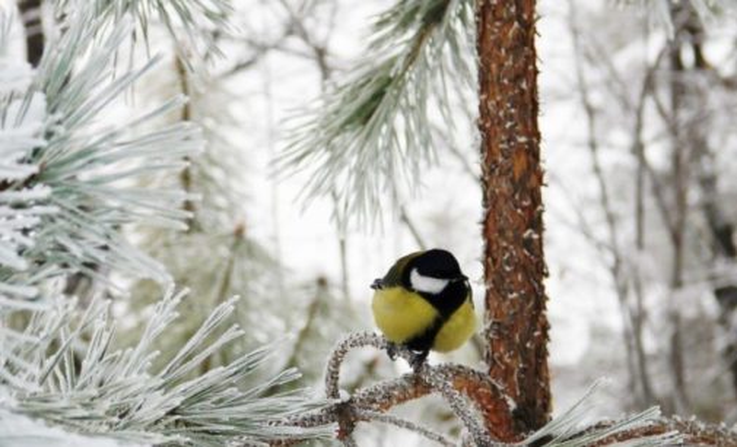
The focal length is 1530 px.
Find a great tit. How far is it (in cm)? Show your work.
Location: (425, 304)
Edge pixels: (421, 251), (421, 365)
Apparent size = 365 − 251 = 114 px
Physical size ≈ 7.5 cm
Depth = focal length × physical size / apparent size = 1530 × 7.5 / 114 = 100.7 cm
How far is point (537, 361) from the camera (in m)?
0.893
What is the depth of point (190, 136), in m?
0.638
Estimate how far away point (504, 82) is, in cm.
91.2
